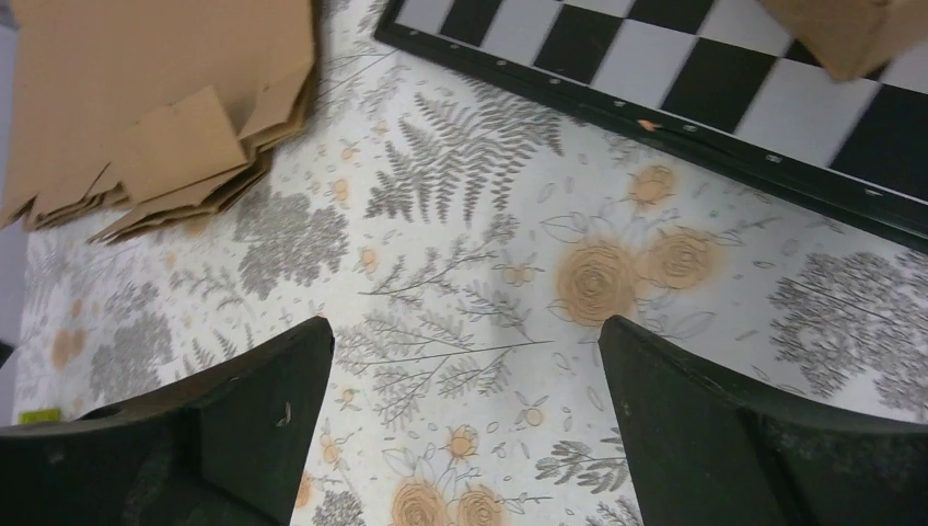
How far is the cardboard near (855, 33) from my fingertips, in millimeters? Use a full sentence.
Distance from the claw tips to the cardboard near (855, 33) is estimated at 165 millimeters.

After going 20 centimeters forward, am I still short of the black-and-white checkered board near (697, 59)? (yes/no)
No.

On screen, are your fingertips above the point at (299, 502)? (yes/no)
Yes.

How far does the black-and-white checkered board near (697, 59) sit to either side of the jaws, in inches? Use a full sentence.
Lining my fingers up with the black-and-white checkered board near (697, 59) takes a sideways move of 4.1 inches to the right.

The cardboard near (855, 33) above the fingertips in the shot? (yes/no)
Yes.

